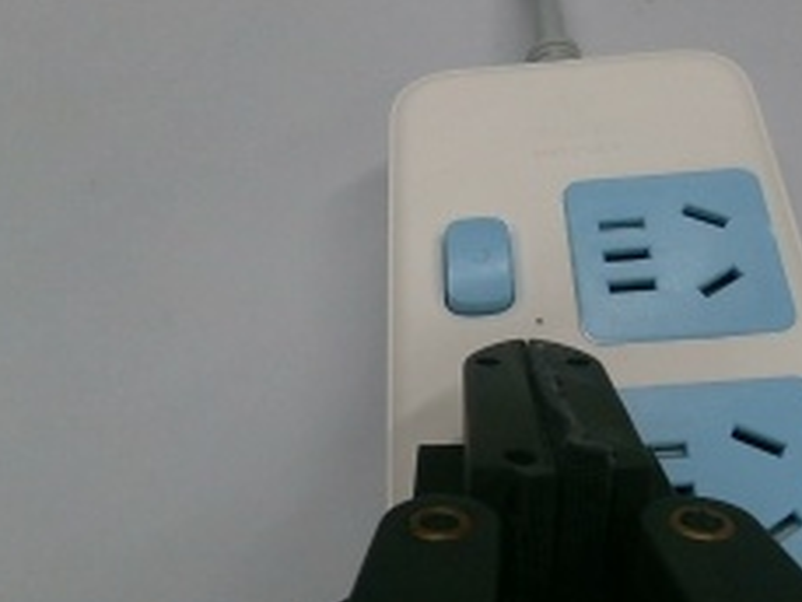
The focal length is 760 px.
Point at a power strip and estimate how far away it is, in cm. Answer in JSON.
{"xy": [593, 232], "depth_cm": 13.0}
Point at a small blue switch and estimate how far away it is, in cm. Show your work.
Pixel: (474, 239)
Opposite edges: (446, 266), (513, 266)
Size in the image = 513 - 446 = 67 px
Physical size ~ 1.1 cm
Distance = focal length * physical size / size in the image = 760 * 1.1 / 67 = 12.5 cm
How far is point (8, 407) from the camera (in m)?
0.158
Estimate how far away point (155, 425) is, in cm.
15.4
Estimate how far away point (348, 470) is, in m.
0.146
